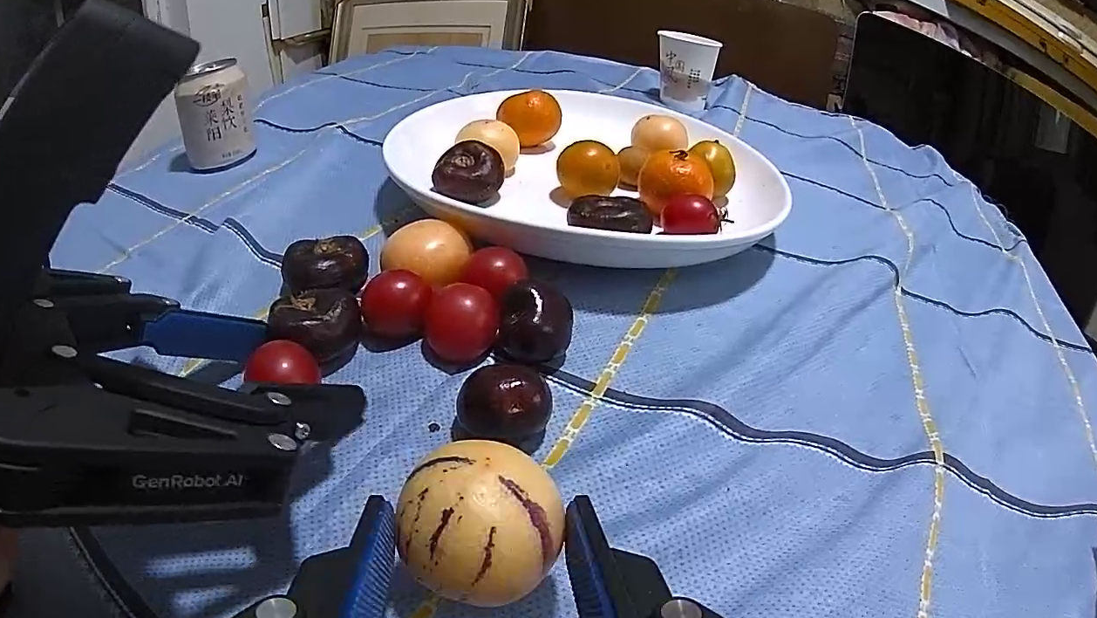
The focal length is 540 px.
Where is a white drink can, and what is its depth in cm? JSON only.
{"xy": [214, 92], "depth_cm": 34.9}
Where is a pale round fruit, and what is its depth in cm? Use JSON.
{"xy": [480, 514], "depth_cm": 10.9}
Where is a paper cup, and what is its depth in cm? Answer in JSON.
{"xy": [688, 58], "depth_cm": 47.0}
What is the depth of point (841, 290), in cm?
24.6
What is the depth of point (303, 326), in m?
0.203
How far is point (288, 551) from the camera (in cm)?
15.4
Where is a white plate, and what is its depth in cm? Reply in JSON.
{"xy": [509, 219], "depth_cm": 22.7}
